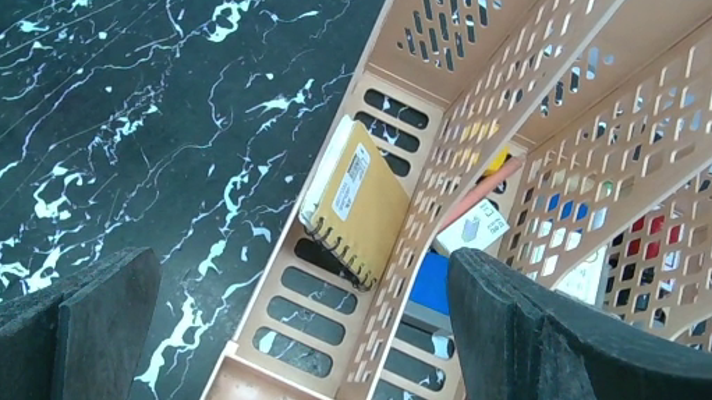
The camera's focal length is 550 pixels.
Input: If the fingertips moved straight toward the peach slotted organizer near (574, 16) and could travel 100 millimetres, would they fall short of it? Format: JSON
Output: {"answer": true}
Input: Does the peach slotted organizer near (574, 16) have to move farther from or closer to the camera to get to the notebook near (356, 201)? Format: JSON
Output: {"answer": "farther"}
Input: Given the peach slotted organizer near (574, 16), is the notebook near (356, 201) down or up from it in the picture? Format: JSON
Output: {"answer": "down"}
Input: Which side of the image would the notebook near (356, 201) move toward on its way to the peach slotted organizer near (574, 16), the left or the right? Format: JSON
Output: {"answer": "right"}
